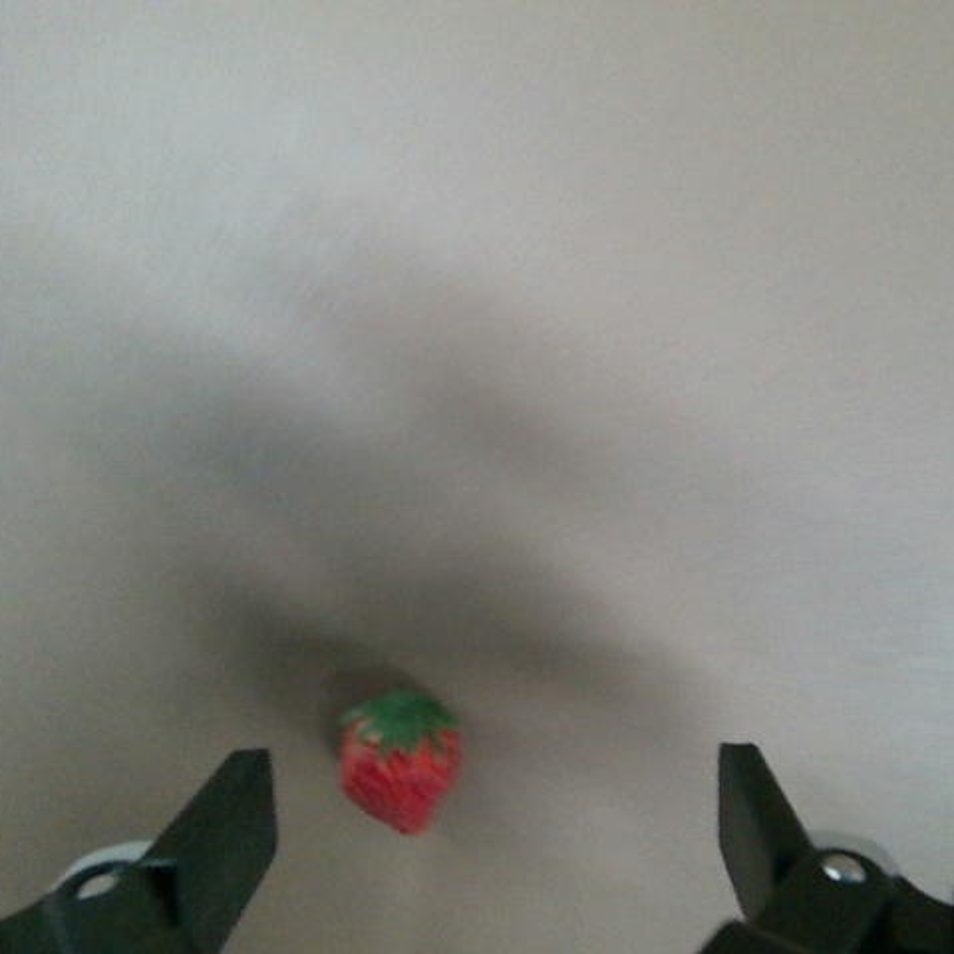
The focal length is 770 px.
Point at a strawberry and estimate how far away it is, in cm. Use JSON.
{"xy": [400, 758], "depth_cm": 20.4}
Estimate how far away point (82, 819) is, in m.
0.229
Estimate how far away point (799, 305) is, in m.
0.216
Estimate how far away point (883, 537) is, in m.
0.209
